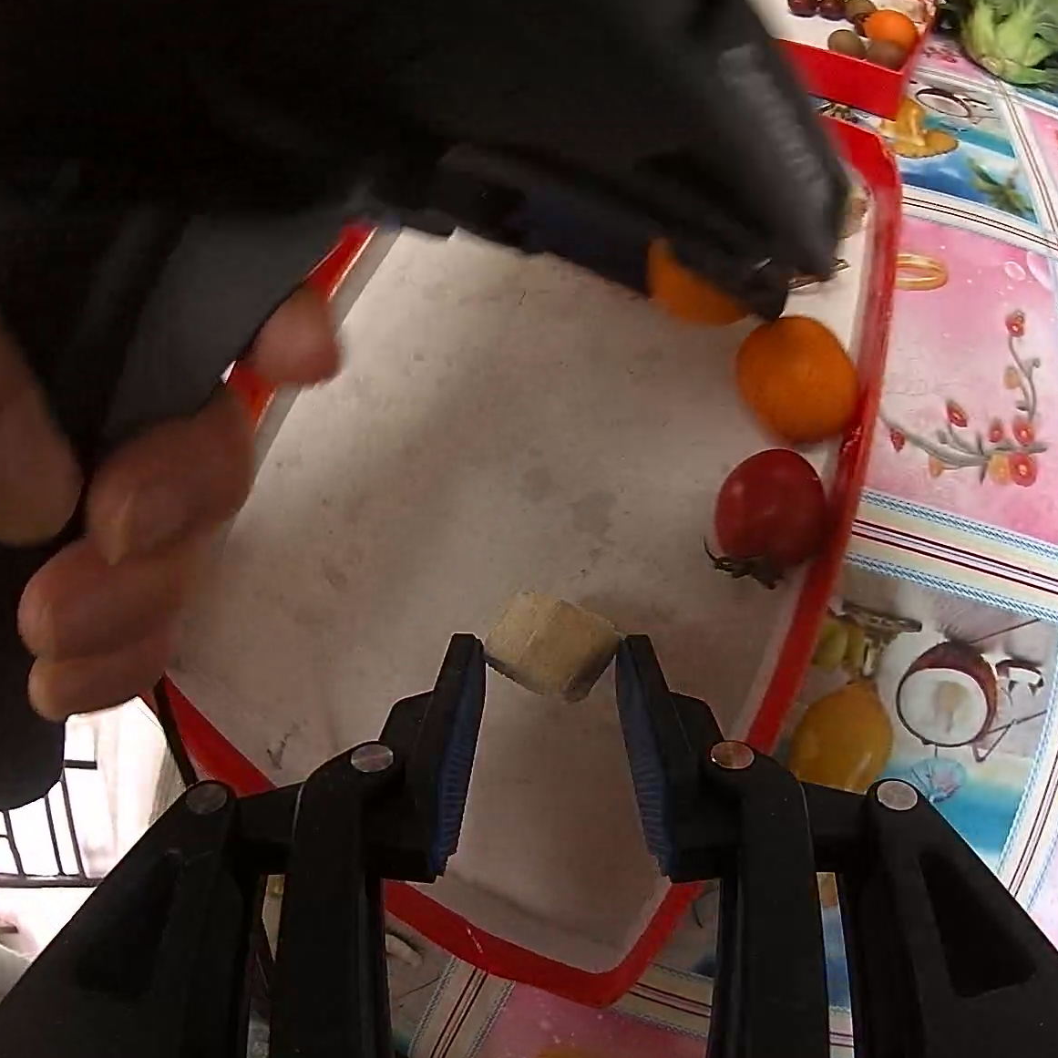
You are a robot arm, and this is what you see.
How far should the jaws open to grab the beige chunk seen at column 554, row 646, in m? About 0.024 metres.
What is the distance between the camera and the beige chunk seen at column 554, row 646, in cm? About 11.1 centimetres.
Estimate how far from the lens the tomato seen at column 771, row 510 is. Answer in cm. About 12.8 centimetres.
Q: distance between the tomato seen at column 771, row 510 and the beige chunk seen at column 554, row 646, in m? About 0.061 metres.
